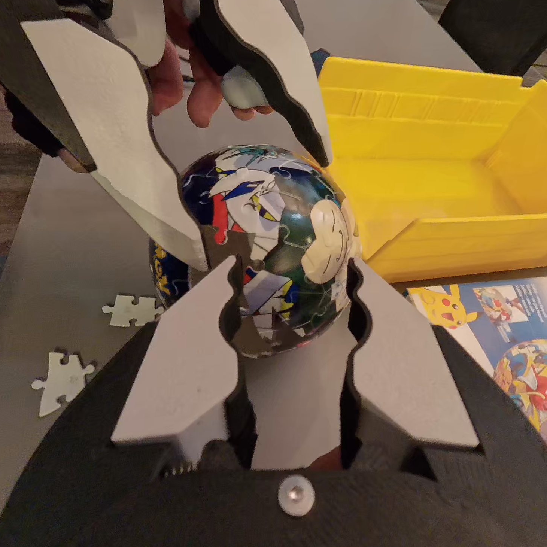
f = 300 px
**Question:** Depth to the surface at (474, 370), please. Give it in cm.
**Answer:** roughly 7.2 cm

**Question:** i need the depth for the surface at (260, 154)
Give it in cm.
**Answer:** roughly 15.2 cm

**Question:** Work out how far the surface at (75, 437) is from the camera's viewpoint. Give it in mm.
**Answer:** roughly 63 mm

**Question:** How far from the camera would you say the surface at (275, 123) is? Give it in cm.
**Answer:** roughly 42.0 cm

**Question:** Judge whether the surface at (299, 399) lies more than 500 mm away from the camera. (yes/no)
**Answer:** no

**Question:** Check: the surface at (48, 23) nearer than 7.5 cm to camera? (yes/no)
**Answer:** no

